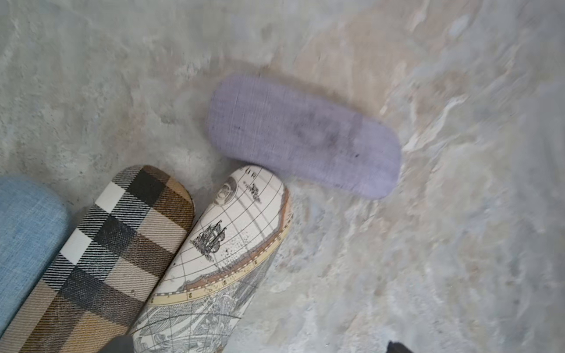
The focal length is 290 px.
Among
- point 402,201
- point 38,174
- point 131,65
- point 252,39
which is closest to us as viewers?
point 38,174

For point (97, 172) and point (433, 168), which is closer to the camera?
point (97, 172)

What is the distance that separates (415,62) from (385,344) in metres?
0.25

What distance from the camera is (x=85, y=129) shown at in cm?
20.9

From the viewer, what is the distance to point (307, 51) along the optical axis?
0.888 feet

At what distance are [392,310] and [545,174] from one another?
225 mm

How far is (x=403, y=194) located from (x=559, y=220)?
18.5cm

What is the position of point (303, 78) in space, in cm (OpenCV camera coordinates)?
(1.8, -8.2, 26.6)

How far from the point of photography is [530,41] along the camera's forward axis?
1.155ft

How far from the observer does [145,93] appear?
8.84 inches

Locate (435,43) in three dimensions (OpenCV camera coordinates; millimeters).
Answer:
(156, -128, 314)

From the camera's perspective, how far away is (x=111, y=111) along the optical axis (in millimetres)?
215

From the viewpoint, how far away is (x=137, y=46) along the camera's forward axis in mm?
228

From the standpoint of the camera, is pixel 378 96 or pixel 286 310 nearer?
pixel 286 310

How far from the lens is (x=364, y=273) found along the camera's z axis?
0.26 metres

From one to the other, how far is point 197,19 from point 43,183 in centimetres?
16.9

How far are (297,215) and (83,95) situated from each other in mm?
188

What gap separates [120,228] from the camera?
0.17 meters

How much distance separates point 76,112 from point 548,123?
0.46 meters

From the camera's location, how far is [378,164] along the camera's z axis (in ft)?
0.78

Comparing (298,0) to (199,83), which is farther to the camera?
(298,0)

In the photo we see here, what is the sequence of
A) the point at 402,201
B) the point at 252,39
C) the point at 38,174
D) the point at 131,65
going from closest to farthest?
the point at 38,174 < the point at 131,65 < the point at 252,39 < the point at 402,201

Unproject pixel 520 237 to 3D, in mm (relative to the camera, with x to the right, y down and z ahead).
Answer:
(236, 57, 309)
